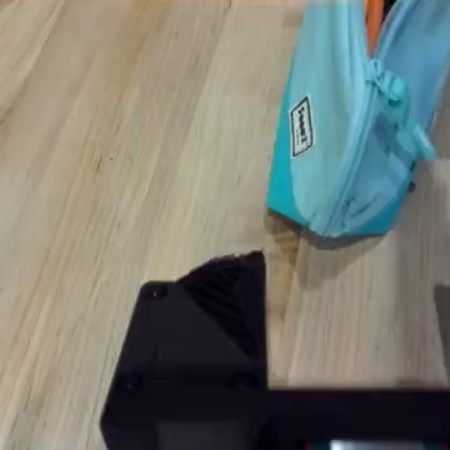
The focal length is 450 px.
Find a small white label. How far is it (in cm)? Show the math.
Position in the image: (299, 125)
Edge pixels: (300, 100), (302, 153)
Size in pixels = √((302 - 300)² + (153 - 100)²) = 53 px
Real size ≈ 2.6 cm
Depth = focal length × real size / size in pixels = 450 × 2.6 / 53 = 22.1 cm
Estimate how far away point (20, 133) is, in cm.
32.7
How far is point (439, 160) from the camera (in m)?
0.29
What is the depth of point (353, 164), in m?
0.20
